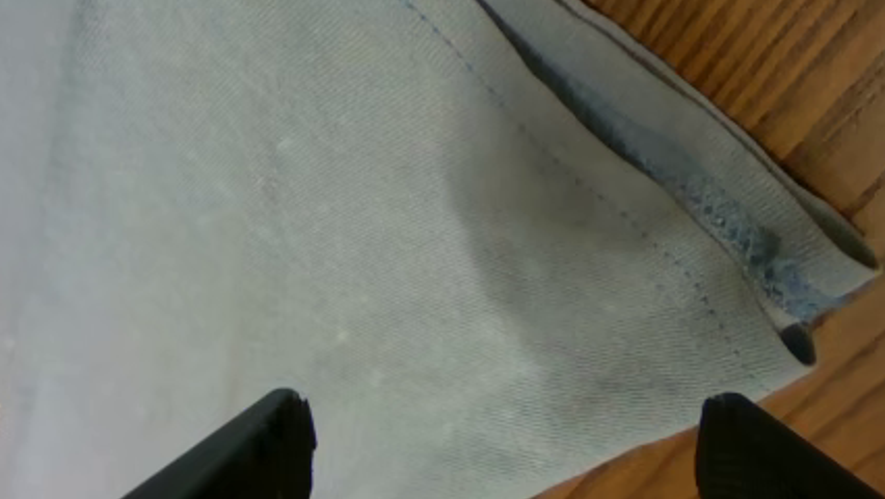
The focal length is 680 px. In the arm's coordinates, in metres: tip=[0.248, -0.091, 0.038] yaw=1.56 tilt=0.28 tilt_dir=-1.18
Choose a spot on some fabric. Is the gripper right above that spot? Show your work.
Fabric: at (266, 150)
Spot straight below the gripper: (565, 241)
Error right in the image ≈ -0.066 m
Error up in the image ≈ 0.009 m
Image right, in the arm's axes = (cos(yaw), sin(yaw)) = (cos(1.56), sin(1.56)) = (0.011, 1.000)
Image up, in the arm's axes = (-sin(yaw), cos(yaw)) = (-1.000, 0.011)
Move = error right * image right + error up * image up = -0.066 * (0.011, 1.000) + 0.009 * (-1.000, 0.011) = (-0.010, -0.066) m
Goal = tip + move = (0.248, -0.091) + (-0.010, -0.066) = (0.238, -0.157) m
Distance to move = sqrt((-0.010)^2 + (-0.066)^2) = 0.067 m
Lined up (within 0.02 m)? 0.067 >= 0.02, so no
